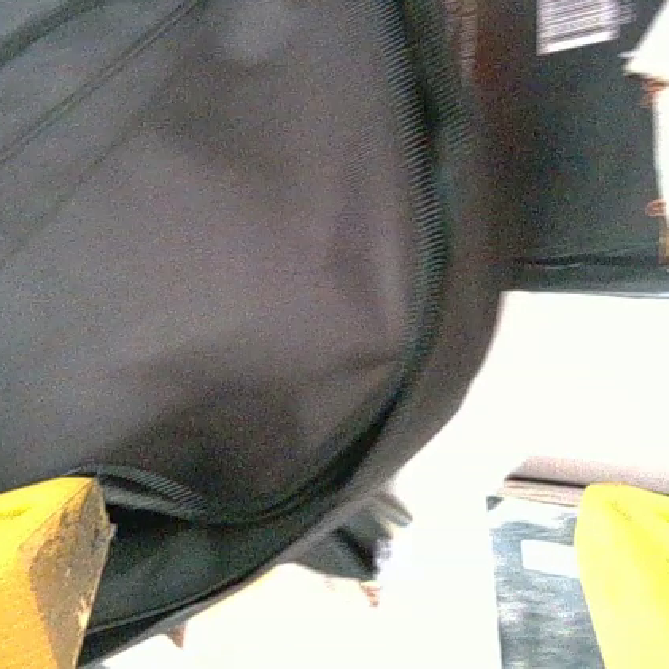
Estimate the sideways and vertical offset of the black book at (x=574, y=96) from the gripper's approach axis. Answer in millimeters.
Go 77 millimeters to the right and 37 millimeters up.
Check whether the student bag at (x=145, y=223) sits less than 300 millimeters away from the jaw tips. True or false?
True
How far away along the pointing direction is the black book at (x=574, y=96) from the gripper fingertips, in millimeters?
Approx. 142 millimeters.
